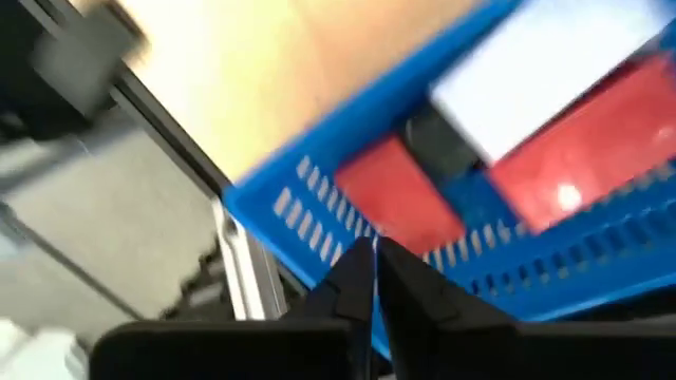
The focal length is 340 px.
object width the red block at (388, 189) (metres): 0.04
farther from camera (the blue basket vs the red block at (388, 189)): red block
